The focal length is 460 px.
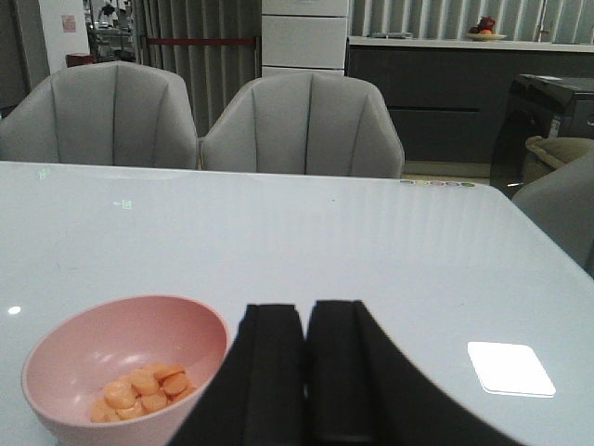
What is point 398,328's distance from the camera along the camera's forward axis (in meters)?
0.44

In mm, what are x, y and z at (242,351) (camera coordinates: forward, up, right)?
(97, -29, -11)

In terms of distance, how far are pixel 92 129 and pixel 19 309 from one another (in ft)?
2.70

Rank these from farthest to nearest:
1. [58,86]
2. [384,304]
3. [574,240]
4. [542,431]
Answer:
[58,86] > [574,240] > [384,304] > [542,431]

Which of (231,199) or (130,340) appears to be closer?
(130,340)

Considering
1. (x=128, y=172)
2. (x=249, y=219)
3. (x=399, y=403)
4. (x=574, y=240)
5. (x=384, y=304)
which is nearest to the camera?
(x=399, y=403)

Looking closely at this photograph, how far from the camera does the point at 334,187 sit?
2.694 ft

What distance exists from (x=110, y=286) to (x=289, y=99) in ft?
2.53

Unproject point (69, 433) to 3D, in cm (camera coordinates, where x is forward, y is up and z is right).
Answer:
(26.2, -12.6, -12.8)

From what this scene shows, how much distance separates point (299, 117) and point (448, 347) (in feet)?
2.73

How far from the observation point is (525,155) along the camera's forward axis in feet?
5.72

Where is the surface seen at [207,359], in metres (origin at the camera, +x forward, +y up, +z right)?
(0.364, -0.116, -0.069)

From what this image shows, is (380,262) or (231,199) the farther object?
(231,199)

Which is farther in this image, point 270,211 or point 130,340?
point 270,211

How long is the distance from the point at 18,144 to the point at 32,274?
72.0cm

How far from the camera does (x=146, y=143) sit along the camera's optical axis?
1159 mm

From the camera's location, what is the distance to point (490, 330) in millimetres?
446

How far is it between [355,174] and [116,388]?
0.84m

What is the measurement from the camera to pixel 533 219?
2.498 feet

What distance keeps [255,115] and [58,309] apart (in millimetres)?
775

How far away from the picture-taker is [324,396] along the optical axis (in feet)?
0.28

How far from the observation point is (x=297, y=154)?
1.17m

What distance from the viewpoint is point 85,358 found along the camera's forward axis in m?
0.35
